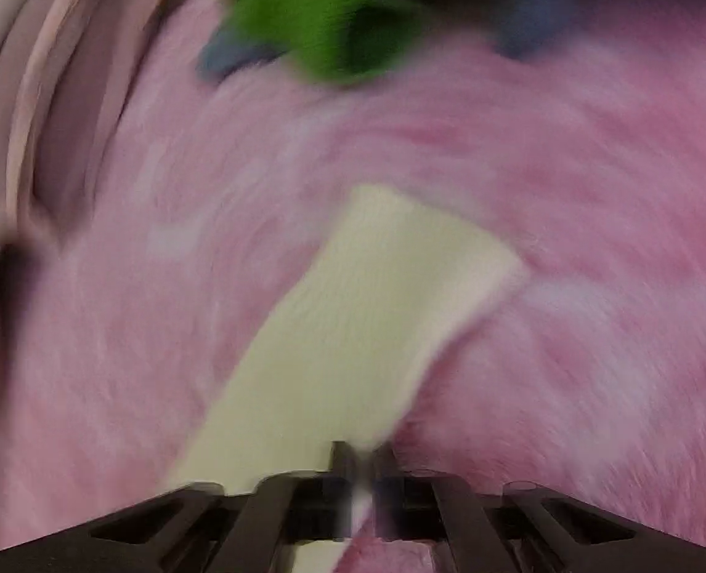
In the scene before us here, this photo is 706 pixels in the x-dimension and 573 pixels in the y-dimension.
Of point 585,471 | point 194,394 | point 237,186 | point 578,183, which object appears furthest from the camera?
point 237,186

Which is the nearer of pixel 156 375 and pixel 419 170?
pixel 419 170

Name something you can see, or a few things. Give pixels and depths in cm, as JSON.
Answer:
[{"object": "pinkish-mauve folded cloth", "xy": [54, 120], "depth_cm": 37.3}, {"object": "blanket", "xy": [639, 317], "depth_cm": 10.8}]

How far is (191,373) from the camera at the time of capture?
0.215 m

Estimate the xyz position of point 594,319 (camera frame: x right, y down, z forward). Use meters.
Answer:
(0.068, 0.008, 0.116)

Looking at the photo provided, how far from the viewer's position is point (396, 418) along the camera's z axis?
0.129 metres

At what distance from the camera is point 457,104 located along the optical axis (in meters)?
0.172

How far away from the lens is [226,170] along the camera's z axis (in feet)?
0.839

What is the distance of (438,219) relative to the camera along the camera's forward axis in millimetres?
158

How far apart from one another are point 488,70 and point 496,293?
0.097m

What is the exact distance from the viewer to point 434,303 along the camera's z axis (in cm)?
14.6

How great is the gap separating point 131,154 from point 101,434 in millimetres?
235

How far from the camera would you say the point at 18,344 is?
402 mm

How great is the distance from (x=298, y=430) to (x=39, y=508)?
315mm

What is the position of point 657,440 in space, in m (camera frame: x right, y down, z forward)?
(0.079, 0.037, 0.095)

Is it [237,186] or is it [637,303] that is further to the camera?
[237,186]

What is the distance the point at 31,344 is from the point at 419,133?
41.6 centimetres

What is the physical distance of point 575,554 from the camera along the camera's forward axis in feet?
0.183
